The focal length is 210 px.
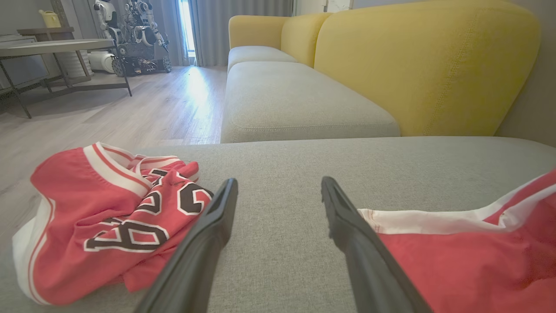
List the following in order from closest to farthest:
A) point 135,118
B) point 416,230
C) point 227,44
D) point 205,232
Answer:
point 205,232 < point 416,230 < point 135,118 < point 227,44

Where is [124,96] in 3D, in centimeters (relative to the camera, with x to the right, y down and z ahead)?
(-140.4, -62.9, 188.5)

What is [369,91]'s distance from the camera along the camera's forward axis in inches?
34.64

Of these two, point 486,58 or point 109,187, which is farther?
point 486,58

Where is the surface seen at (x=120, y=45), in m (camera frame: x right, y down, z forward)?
(-1.938, -1.471, 2.504)

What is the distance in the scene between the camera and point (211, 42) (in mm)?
3227

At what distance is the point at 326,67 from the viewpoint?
1.30m

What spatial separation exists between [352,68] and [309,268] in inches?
41.18

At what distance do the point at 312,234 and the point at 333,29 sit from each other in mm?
1329

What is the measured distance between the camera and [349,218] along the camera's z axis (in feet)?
0.26

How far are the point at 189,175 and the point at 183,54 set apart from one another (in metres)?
3.65

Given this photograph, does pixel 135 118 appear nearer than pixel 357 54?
No

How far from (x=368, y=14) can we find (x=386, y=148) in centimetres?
84.8

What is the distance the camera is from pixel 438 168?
343 mm

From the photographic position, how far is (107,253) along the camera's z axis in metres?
0.15

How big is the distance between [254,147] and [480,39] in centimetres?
63.6

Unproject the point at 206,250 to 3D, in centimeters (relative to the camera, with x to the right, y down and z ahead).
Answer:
(-2.3, 2.7, 6.8)

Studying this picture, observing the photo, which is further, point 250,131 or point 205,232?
point 250,131

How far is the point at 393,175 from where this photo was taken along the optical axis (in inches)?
12.67

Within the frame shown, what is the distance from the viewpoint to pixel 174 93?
2033mm

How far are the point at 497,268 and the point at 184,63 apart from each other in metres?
3.90

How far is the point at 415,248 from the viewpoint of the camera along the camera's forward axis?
21.0 centimetres

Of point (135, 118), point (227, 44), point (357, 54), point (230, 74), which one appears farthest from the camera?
point (227, 44)
